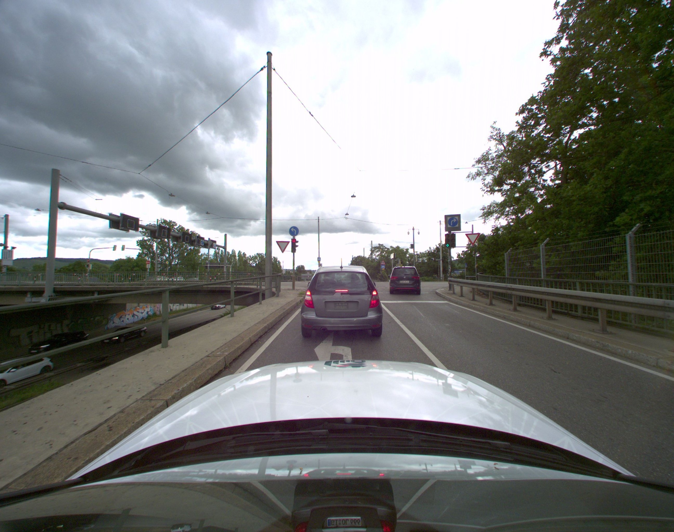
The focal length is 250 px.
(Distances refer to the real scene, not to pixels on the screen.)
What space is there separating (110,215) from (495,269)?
98.1ft

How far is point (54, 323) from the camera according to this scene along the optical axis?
29558 mm

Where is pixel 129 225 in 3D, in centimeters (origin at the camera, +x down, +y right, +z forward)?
(-339, -1869, 2225)

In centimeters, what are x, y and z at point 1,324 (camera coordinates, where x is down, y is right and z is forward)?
(583, -3360, 2494)

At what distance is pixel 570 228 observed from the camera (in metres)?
9.40

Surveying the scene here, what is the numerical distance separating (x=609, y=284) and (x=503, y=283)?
4445 millimetres

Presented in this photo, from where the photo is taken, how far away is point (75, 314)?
31931mm

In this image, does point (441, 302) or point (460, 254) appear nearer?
point (441, 302)

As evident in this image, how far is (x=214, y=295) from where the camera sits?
60.1 feet

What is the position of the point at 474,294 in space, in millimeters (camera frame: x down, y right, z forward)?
(1469, 6646, 12662)

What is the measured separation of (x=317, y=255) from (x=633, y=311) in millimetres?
40212

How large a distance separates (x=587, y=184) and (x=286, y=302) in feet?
36.1

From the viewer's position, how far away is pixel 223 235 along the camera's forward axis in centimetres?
4127

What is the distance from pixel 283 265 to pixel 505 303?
116 ft

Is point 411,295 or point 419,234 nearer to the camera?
point 411,295

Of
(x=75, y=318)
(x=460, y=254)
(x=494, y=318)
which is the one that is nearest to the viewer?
(x=494, y=318)

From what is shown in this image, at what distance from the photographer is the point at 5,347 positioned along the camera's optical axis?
82.6ft

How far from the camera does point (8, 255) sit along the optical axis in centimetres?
3878

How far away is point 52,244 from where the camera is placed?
16621mm

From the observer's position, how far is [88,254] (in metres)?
44.2

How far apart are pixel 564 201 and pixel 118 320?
172 ft

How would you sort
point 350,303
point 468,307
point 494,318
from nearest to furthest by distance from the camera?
point 350,303 < point 494,318 < point 468,307
